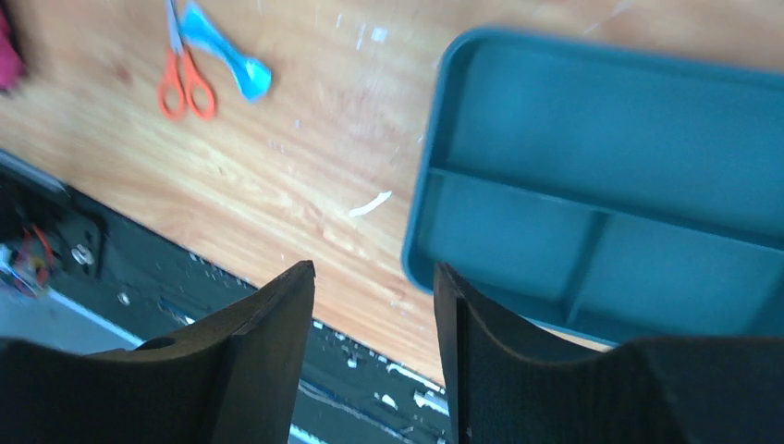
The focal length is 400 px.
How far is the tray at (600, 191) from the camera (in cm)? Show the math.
Physical span ~ 15.9 cm
Opposite edges: (585, 337), (633, 51)
Span in pixels = sqrt((633 - 585)**2 + (337 - 51)**2) = 290 px
Depth = focal length * physical span / span in pixels = 400 * 15.9 / 290 = 21.9 cm
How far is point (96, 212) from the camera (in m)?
0.341
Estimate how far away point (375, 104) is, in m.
0.250
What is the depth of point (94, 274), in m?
0.356
